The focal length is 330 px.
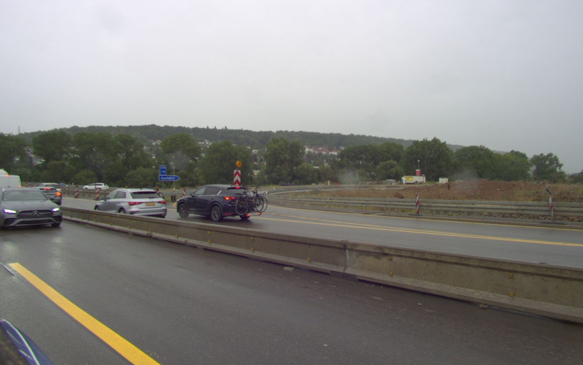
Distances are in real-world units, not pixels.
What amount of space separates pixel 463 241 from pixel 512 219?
827 cm

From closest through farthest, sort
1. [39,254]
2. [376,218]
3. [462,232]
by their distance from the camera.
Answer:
1. [39,254]
2. [462,232]
3. [376,218]

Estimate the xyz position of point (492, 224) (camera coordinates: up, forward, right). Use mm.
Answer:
(-1704, 13635, 8320)

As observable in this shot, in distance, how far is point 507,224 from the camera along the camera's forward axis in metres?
13.5

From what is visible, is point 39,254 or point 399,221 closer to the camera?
point 39,254

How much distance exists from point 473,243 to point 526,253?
1.74m

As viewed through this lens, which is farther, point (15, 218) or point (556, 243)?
point (15, 218)

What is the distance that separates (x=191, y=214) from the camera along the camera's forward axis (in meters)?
15.5

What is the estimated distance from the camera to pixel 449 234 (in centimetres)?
1055

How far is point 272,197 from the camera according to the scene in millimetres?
13982

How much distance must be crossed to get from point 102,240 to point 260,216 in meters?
5.93

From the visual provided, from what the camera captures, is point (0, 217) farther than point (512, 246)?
Yes

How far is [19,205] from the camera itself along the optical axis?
40.0 ft

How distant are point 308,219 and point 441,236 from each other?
653cm

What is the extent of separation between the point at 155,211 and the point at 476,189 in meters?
71.5

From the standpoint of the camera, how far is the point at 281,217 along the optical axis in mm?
16409

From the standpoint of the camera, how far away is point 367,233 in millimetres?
10605

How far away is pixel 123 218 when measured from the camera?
10.8 meters

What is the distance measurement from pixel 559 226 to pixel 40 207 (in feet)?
66.1

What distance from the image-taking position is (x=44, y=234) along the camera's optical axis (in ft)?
34.8

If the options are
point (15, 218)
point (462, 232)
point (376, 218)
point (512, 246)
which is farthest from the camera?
point (376, 218)

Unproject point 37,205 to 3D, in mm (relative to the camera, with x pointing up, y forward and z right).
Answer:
(-892, 12508, -9886)

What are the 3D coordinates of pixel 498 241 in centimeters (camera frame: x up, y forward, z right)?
(-158, 904, 569)
